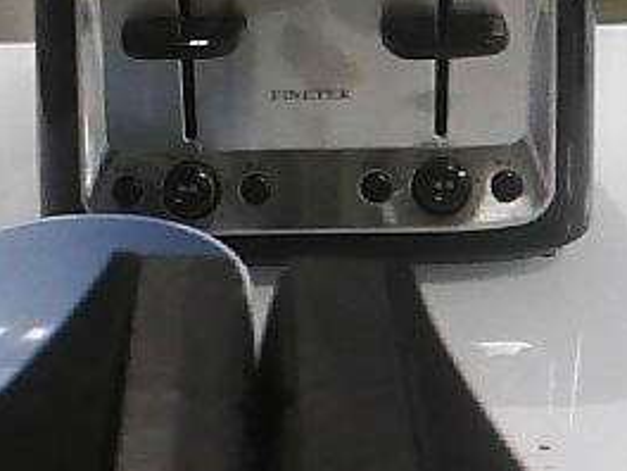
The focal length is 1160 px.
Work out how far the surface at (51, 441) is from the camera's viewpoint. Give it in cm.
8.5cm

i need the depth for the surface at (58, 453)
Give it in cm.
8.3cm

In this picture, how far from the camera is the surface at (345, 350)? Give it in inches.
4.0in

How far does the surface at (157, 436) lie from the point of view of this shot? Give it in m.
0.088m

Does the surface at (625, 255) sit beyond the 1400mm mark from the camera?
nope

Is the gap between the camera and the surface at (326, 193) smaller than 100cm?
yep

